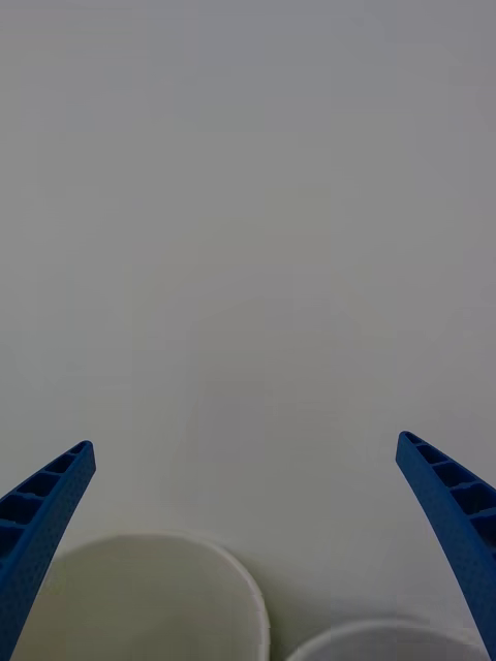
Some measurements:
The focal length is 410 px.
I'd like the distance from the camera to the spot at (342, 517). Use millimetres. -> about 296 mm
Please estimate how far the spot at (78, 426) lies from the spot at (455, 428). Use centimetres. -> about 33.9 cm
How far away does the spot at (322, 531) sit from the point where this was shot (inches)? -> about 12.0 in
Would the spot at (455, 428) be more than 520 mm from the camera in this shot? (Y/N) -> N
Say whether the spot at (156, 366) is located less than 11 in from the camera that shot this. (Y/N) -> N
